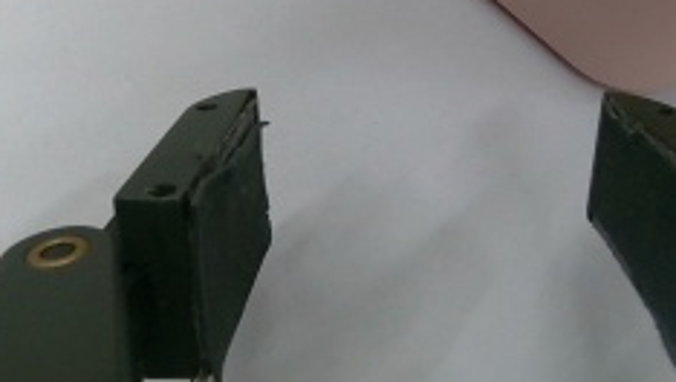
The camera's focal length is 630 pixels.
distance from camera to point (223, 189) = 8 centimeters
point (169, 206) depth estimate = 7 centimeters
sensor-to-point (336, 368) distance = 11 centimeters
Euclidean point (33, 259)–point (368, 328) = 6 centimeters
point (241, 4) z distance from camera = 15 centimeters
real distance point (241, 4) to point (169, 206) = 9 centimeters
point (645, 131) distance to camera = 9 centimeters
